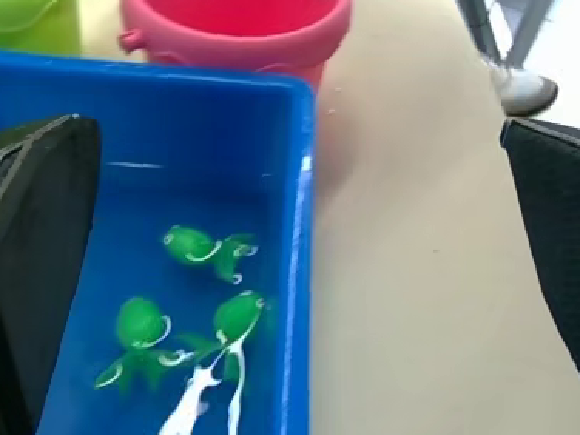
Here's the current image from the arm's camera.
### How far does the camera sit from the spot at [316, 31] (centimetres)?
Maybe 27.0 cm.

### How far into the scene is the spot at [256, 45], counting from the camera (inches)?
It's about 10.3 in away.

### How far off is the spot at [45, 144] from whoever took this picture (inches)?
2.9 in.

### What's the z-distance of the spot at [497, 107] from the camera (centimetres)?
Approximately 39.4 cm.

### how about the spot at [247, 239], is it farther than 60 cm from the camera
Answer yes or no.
No

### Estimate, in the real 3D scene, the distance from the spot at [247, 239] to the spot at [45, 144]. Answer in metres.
Just about 0.204 m.

